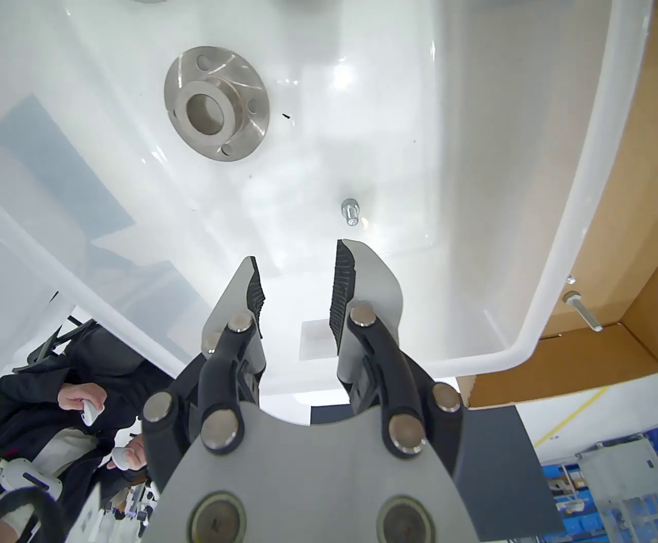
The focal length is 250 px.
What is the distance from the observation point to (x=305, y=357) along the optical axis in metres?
0.167

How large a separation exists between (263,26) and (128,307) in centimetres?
15.4

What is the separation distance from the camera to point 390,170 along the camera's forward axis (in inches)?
6.21

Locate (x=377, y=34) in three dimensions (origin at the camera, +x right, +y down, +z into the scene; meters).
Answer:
(0.031, -0.111, 0.113)

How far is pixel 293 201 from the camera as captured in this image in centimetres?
17.6

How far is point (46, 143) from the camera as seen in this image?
0.502 feet

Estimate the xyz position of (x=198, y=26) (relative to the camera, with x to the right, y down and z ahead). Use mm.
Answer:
(-57, -116, 113)

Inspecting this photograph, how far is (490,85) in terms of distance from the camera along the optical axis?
98 millimetres

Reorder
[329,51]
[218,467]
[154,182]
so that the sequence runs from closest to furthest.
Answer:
[218,467] → [329,51] → [154,182]

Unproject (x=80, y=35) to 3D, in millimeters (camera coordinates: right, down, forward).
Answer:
(-121, -119, 114)

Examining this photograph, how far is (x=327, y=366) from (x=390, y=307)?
0.273ft

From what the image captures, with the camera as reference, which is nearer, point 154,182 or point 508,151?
point 508,151

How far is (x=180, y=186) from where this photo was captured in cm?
17.1

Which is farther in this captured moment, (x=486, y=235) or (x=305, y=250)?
(x=305, y=250)

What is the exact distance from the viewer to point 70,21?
10.9cm

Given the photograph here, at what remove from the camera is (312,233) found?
0.637 ft

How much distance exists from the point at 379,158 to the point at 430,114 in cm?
3.6

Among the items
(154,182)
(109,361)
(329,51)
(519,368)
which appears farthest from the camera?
(109,361)

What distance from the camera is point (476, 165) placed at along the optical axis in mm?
128

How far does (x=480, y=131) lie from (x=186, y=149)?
168 mm

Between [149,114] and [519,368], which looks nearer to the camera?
[149,114]

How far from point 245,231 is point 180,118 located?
0.089 metres

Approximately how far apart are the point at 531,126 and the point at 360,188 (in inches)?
3.92
